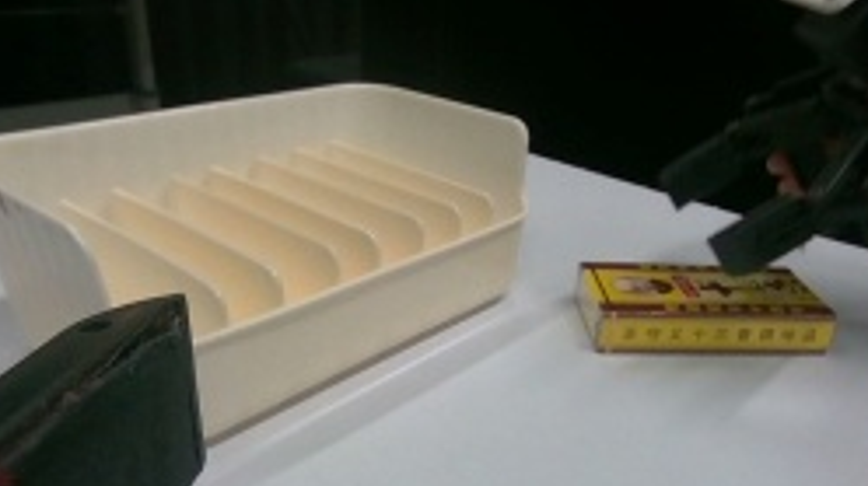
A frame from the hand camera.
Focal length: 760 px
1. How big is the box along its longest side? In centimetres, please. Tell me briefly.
The longest visible dimension of the box is 12.5 centimeters.
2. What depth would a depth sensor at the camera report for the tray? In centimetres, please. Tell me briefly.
Measured from the camera, the tray is 31.4 centimeters away.
